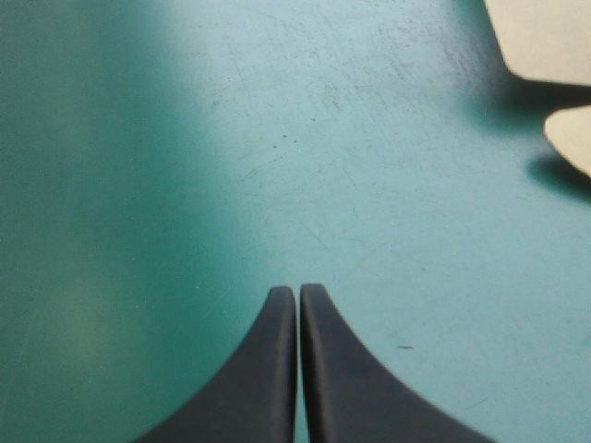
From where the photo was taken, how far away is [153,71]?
45.0 centimetres

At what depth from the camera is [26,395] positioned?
26.4 cm

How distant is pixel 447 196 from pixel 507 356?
0.114m

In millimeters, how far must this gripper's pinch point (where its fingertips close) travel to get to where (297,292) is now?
151

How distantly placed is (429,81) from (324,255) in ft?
0.652

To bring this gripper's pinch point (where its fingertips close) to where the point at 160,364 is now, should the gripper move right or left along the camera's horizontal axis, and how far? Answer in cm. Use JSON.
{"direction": "left", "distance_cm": 7.8}

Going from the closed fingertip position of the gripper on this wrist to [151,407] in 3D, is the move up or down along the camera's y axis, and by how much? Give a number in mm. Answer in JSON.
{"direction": "down", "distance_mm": 84}

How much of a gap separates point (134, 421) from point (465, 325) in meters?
0.193

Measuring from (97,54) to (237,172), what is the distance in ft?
0.772

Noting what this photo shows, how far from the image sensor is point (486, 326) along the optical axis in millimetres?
265

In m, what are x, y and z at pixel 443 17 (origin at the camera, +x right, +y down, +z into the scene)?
(0.152, -0.182, 0.462)

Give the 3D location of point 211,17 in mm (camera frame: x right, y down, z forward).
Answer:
(-88, -198, 502)

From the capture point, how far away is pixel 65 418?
0.254m

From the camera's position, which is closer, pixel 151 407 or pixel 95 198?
pixel 151 407

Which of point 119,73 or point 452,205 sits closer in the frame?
point 452,205

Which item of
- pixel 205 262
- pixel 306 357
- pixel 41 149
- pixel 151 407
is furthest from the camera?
pixel 41 149

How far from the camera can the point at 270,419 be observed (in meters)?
0.063

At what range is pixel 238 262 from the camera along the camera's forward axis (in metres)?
0.306

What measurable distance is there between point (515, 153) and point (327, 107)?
6.00 inches

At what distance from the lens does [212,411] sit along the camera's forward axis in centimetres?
6.6

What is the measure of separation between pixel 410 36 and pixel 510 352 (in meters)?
0.311

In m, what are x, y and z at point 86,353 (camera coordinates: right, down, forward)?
(-0.123, 0.093, 0.276)

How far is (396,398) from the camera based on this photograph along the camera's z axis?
0.068 metres

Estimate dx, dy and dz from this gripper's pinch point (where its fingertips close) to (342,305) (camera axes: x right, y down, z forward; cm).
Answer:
(2.9, 3.4, 16.0)

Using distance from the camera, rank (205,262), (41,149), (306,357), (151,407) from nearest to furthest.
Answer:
(306,357)
(151,407)
(205,262)
(41,149)

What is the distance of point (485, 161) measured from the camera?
0.341 meters
